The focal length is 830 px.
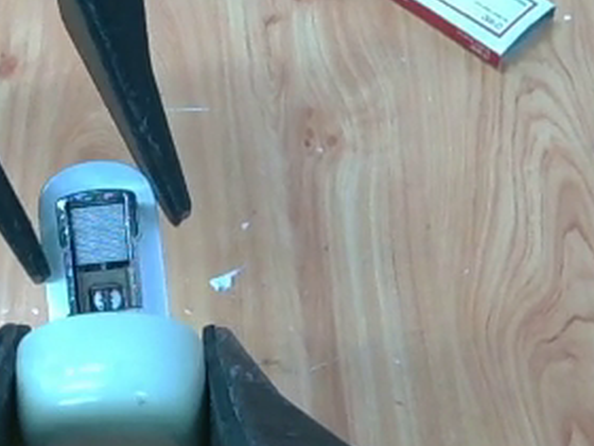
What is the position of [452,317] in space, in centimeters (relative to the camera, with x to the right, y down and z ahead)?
(6.3, 3.9, 35.6)

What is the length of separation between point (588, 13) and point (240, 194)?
7.37 inches

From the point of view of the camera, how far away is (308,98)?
40.7 cm

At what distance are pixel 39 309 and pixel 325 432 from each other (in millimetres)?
292

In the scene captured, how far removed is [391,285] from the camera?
36.3 centimetres

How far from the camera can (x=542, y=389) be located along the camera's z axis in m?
0.342

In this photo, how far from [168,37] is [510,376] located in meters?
0.233

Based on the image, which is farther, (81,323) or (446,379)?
(446,379)

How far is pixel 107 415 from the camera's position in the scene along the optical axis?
110 millimetres

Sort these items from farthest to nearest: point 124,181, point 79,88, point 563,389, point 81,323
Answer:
point 79,88, point 563,389, point 124,181, point 81,323

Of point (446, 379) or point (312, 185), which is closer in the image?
point (446, 379)

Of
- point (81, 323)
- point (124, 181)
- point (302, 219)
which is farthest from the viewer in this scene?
point (302, 219)

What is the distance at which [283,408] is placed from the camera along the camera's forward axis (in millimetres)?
104

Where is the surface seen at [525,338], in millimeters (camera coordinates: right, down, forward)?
(90, 47, 351)

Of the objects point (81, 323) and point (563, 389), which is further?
point (563, 389)

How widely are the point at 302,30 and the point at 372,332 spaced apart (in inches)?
6.37

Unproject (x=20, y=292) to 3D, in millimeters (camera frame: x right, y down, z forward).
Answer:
(-128, 32, 366)

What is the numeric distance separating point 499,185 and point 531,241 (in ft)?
0.094

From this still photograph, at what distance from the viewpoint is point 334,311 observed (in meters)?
0.358

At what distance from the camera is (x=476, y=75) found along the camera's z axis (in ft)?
1.340

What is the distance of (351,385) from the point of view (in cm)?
34.4

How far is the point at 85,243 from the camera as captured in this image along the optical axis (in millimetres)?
184

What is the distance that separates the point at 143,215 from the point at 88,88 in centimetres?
24.3
